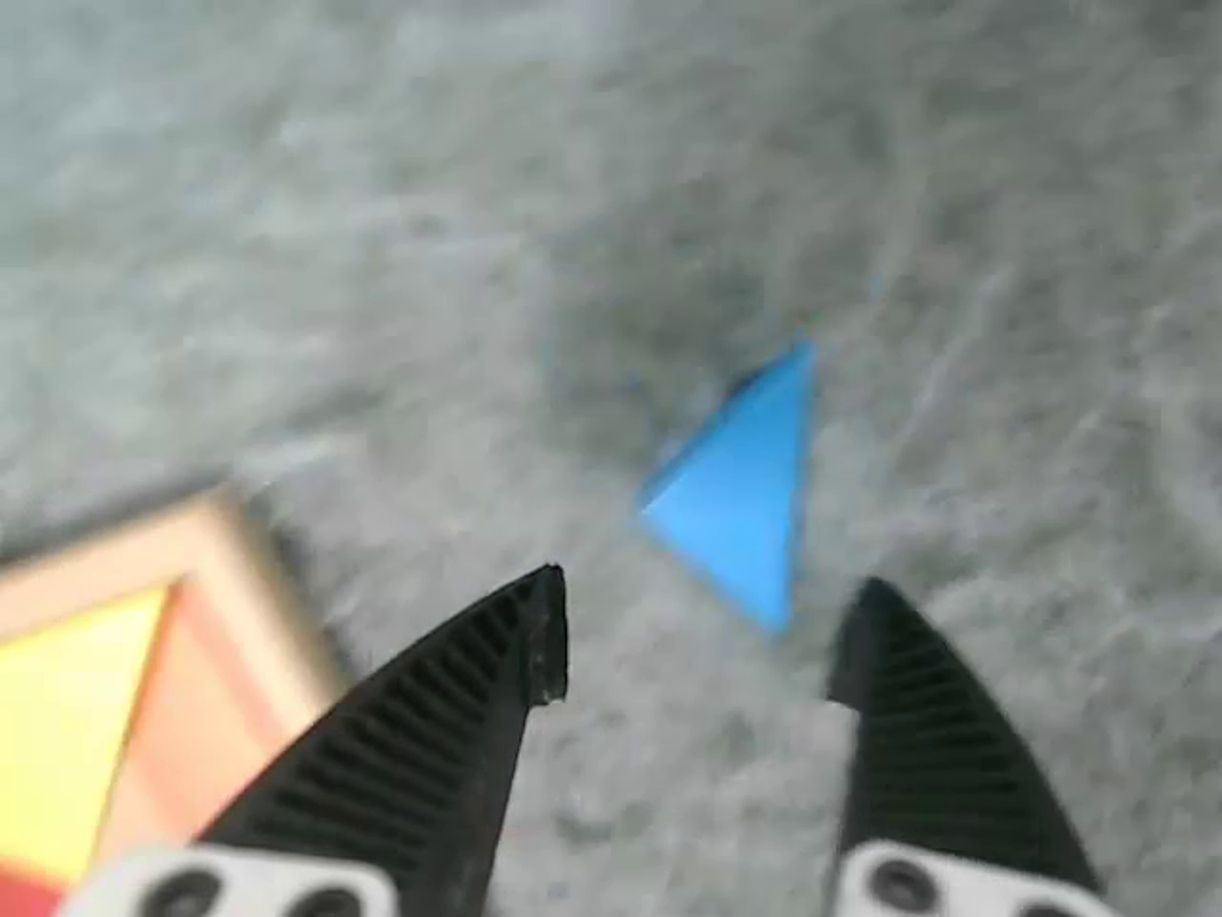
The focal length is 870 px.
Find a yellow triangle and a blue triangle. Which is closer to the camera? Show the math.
Yellow triangle: at (69, 677), depth ≈ 15.5 cm
Blue triangle: at (722, 501), depth ≈ 13.1 cm
Depths: 13.1 < 15.5
Closer to the camera: blue triangle
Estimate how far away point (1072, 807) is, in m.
0.162
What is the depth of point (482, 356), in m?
0.138
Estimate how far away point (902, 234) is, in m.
0.128
